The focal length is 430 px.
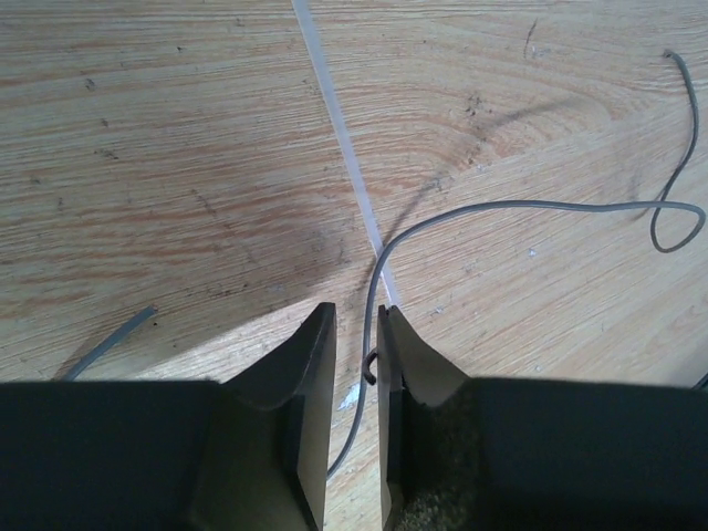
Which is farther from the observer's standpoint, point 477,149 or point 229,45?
point 477,149

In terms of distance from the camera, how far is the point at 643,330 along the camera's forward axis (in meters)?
0.348

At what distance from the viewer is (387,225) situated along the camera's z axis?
0.562 ft

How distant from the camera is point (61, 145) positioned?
0.349 ft

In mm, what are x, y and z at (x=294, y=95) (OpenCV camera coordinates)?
(-19, -54, 136)

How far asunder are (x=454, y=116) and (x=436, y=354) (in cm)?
11.3

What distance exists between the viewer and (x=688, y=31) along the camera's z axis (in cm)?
25.4

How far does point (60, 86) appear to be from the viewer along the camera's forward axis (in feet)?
0.338

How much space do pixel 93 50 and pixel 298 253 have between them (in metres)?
0.081

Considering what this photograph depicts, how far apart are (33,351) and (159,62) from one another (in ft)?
0.277

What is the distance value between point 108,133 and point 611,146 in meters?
0.251

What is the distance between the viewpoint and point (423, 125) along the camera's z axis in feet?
0.548

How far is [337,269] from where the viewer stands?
0.164 meters

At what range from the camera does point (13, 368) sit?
0.114 metres

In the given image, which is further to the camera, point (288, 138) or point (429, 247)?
point (429, 247)

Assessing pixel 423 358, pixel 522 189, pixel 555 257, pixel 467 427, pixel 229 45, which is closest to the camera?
pixel 467 427

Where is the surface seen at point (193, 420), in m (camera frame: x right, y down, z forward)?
(-0.013, 0.012, 0.034)

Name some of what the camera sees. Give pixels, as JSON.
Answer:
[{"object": "thin dark wires", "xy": [531, 204]}, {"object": "translucent white zip tie", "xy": [336, 123]}]
